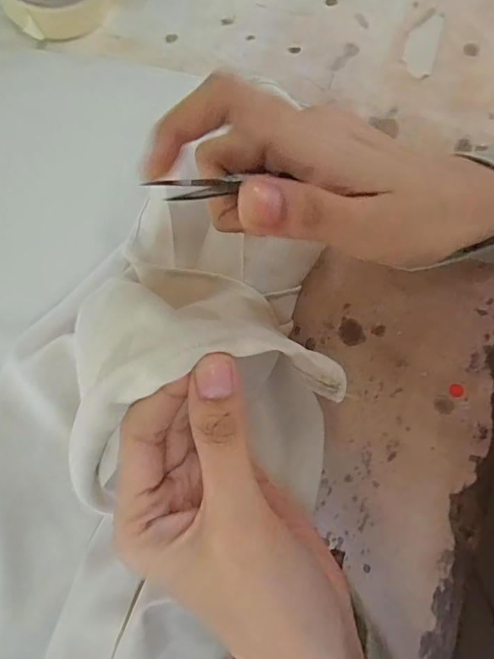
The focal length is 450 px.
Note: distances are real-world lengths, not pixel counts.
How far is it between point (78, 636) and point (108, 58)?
0.37 meters

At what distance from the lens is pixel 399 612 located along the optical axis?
24.9cm

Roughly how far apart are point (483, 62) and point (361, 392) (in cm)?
26.2

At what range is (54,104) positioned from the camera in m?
0.32

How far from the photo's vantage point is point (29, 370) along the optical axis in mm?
255

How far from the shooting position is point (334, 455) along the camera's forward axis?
269mm

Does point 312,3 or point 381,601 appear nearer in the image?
point 381,601

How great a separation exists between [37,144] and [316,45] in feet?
0.72

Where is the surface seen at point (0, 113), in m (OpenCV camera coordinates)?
(-0.181, -0.158, 0.318)

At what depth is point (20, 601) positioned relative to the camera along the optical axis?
0.734 feet

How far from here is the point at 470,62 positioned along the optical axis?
0.34m

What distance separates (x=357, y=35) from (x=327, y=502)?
330 millimetres

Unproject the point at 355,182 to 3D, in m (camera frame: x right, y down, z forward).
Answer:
(0.038, -0.052, 0.162)

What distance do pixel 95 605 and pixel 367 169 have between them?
227 millimetres

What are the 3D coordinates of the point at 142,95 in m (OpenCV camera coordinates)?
(-0.075, -0.168, 0.318)

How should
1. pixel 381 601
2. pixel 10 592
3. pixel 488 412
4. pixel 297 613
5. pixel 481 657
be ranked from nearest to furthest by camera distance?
1. pixel 297 613
2. pixel 10 592
3. pixel 381 601
4. pixel 488 412
5. pixel 481 657

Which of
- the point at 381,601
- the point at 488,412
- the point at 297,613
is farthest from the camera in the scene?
the point at 488,412

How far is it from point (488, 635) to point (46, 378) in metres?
0.36

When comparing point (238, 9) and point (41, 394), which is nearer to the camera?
point (41, 394)

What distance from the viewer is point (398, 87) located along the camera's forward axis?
331 mm

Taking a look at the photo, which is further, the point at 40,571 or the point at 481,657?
the point at 481,657

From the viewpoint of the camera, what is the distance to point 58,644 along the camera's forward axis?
0.21m

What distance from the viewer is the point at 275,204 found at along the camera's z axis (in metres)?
0.14
